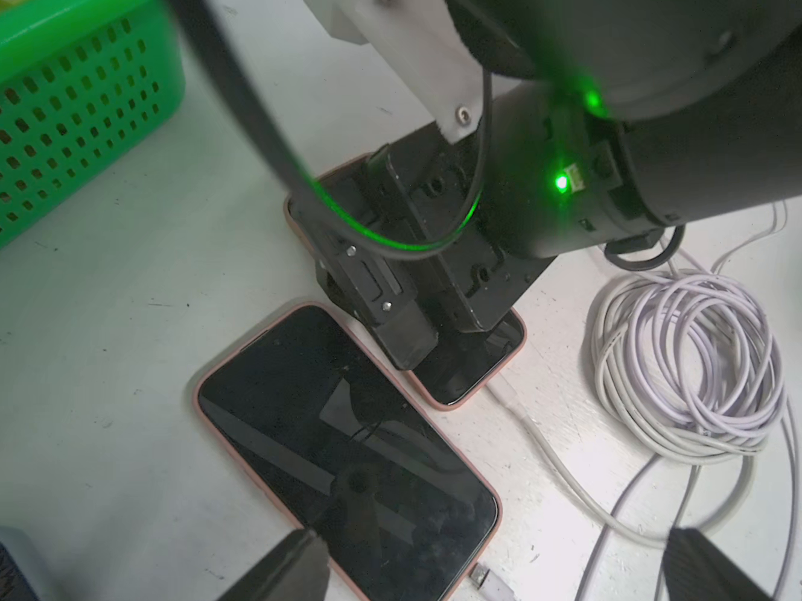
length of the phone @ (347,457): 5.8 inches
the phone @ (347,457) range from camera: 7.7 inches
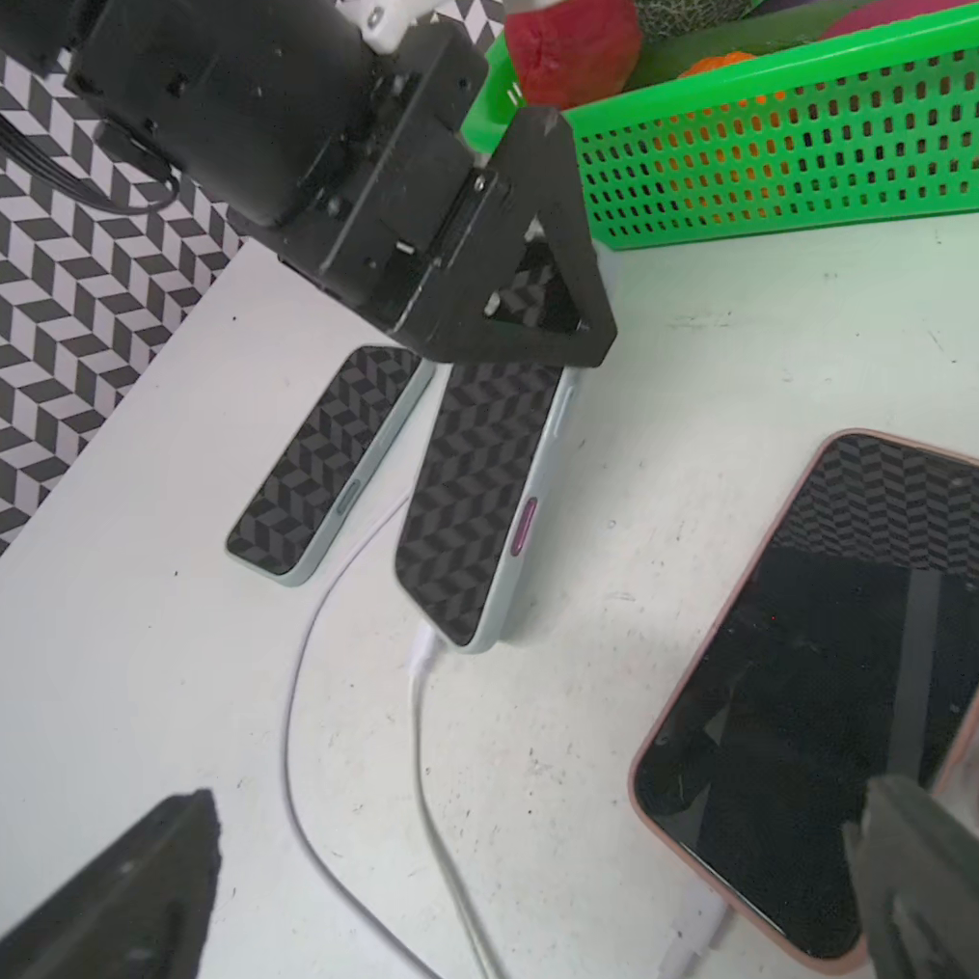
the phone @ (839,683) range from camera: 7.3 inches
